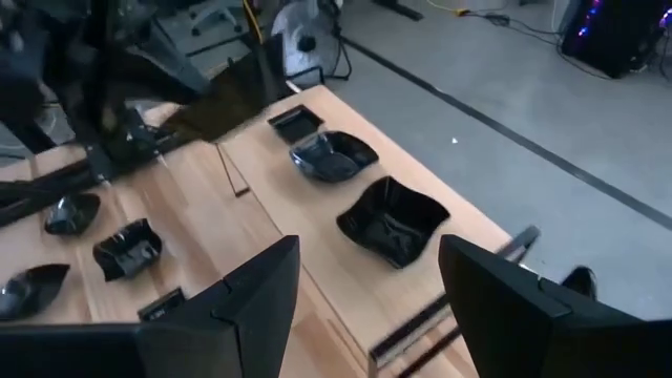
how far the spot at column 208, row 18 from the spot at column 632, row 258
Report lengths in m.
3.48 m.
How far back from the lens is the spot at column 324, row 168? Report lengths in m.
0.42 m.
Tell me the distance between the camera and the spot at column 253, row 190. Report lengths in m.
0.43 m.
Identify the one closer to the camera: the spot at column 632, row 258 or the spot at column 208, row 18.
The spot at column 632, row 258.
